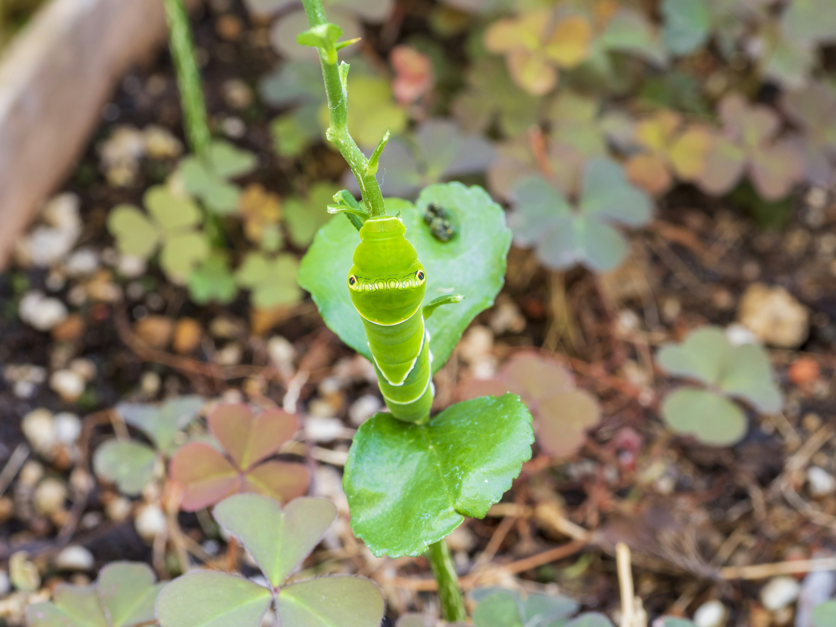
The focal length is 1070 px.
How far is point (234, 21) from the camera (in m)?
0.25
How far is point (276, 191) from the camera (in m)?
0.23
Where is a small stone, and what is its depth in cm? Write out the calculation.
Position in the image: (773, 316)
Edges: (743, 293), (806, 339)
Span in pixels = √((806 - 743)² + (339 - 293)²) = 78 px
Physical span ≈ 1.5 cm
Distance = focal length × physical span / span in pixels = 1070 × 1.5 / 78 = 20.6 cm
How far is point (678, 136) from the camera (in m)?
0.21
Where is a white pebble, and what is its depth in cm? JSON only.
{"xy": [40, 430], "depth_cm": 18.6}
